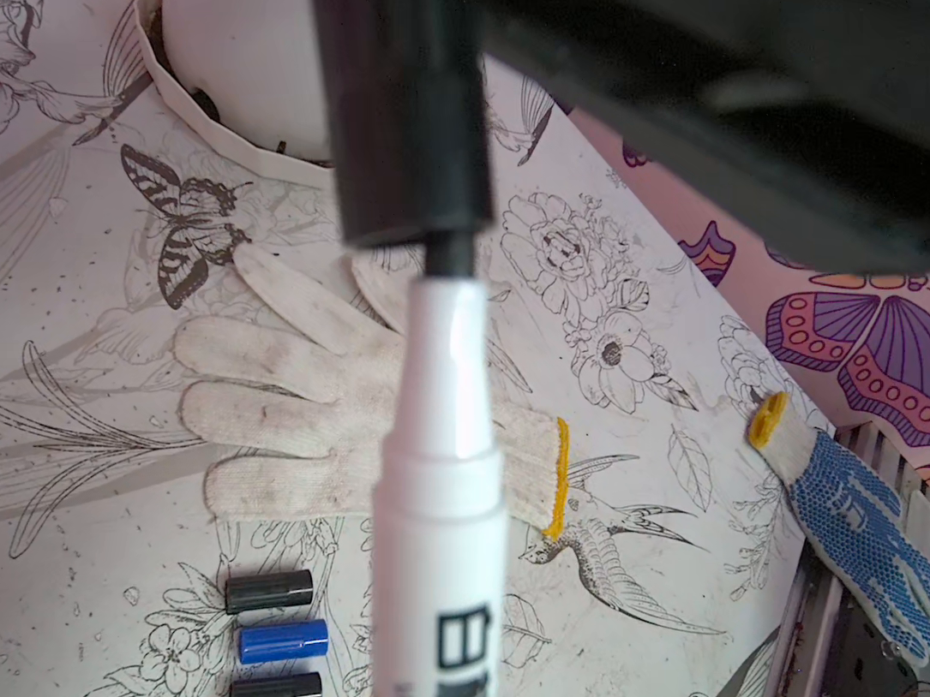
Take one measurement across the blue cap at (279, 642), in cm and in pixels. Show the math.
Actual size ≈ 3.4 cm
Edge pixels: (238, 647), (327, 637)
Size in the image = √((327 - 238)² + (647 - 637)²) = 90 px
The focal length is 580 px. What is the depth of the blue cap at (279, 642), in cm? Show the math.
Depth = focal length · actual size / size in the image = 580 · 3.4 / 90 = 21.9 cm
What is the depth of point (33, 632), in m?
0.204
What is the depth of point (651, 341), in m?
0.437
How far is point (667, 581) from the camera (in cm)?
35.1
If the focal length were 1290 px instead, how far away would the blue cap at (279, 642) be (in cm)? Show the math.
Depth = focal length · actual size / size in the image = 1290 · 3.4 / 90 = 48.7 cm
